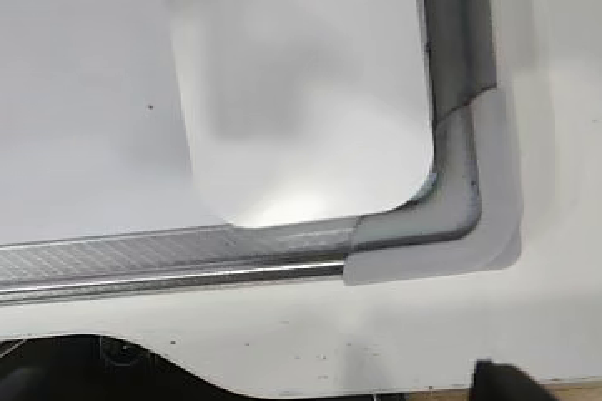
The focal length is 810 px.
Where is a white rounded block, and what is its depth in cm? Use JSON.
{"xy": [296, 47], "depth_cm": 19.9}
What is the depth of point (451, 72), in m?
0.221
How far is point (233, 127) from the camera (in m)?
0.205
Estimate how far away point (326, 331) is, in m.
0.245
